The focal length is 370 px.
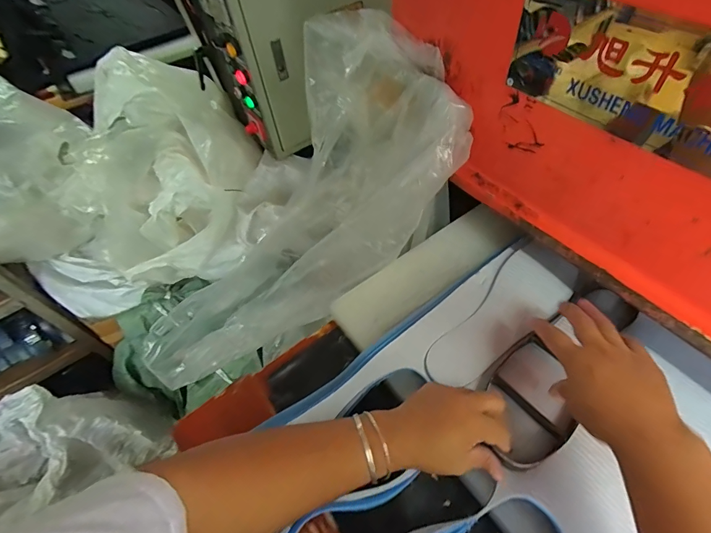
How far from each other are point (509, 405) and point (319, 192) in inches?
17.82

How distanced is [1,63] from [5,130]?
0.36 metres

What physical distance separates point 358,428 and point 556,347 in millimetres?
212

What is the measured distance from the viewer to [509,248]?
538 mm

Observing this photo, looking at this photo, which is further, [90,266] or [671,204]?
[90,266]

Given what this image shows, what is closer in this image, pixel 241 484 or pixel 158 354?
pixel 241 484

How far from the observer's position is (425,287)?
0.54m

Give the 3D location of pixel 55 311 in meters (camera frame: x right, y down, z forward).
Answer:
(-0.835, 0.125, 1.078)

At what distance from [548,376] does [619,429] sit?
0.14 m

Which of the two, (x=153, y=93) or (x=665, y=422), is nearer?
(x=665, y=422)

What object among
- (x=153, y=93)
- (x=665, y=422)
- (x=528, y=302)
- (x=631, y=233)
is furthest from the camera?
(x=153, y=93)

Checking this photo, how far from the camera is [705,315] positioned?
359mm

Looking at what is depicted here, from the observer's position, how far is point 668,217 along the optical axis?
351 mm

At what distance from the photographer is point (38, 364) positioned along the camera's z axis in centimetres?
115.3

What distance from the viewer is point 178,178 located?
880 millimetres

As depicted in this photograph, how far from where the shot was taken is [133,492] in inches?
10.44

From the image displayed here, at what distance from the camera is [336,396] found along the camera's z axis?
456mm

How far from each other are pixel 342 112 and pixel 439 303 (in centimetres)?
32.6

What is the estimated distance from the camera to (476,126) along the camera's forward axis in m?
0.50

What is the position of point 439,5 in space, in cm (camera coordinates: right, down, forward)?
(11.4, -35.1, 48.5)

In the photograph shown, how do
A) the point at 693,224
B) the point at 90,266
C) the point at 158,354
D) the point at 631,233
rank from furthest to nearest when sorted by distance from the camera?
the point at 90,266 > the point at 158,354 > the point at 631,233 > the point at 693,224

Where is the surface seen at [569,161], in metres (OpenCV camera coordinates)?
(0.246, -0.121, 0.410)

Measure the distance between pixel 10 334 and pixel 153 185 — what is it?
25.06 inches
